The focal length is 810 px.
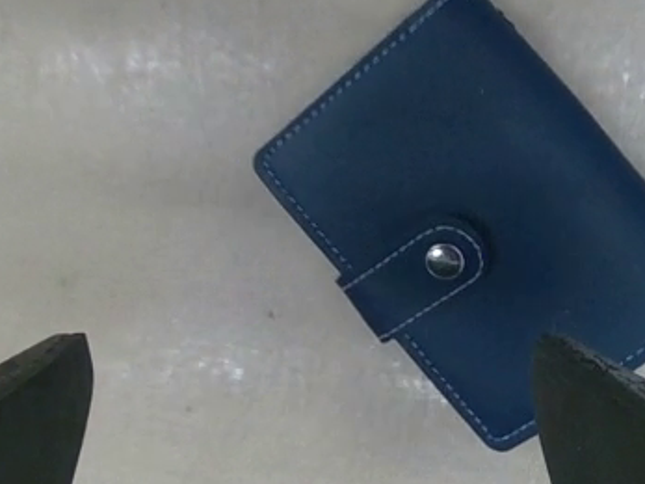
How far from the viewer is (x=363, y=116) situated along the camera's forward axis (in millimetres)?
208

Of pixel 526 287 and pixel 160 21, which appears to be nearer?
pixel 526 287

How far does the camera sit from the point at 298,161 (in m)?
0.213

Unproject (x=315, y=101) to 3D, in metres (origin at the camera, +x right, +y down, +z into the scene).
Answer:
(-0.002, -0.037, 0.211)

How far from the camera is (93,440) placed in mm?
264

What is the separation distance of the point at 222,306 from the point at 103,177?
2.11 inches

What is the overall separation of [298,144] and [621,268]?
3.46 inches

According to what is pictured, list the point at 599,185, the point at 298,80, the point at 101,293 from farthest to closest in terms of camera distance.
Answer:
the point at 101,293
the point at 298,80
the point at 599,185

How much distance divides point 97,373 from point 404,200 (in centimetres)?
11.8

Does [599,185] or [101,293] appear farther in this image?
[101,293]

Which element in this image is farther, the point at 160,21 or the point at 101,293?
the point at 101,293

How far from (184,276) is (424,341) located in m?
0.078

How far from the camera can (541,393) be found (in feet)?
0.468

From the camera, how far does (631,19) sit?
0.208 metres

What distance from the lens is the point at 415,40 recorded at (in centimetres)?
20.2

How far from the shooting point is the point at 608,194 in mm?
200

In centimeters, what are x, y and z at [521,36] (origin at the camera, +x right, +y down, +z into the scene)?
(5.3, -5.5, 21.4)

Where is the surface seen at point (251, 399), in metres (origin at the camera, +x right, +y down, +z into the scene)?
(-0.022, 0.048, 0.250)

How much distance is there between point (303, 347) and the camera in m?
0.243

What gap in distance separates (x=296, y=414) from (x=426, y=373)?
0.050m

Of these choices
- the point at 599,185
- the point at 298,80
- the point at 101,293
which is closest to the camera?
the point at 599,185

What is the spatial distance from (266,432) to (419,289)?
0.075 m

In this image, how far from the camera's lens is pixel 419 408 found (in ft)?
0.787
